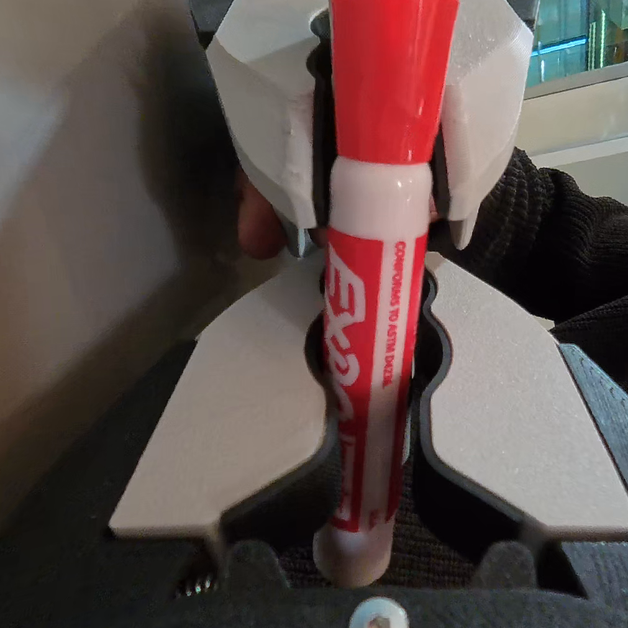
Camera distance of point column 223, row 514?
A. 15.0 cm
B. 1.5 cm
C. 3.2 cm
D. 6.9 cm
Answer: D. 6.9 cm
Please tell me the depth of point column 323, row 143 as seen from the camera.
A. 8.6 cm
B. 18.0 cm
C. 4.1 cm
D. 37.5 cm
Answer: A. 8.6 cm
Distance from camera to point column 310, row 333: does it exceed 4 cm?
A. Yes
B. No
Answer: A. Yes
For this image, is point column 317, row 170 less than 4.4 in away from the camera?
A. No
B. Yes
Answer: B. Yes
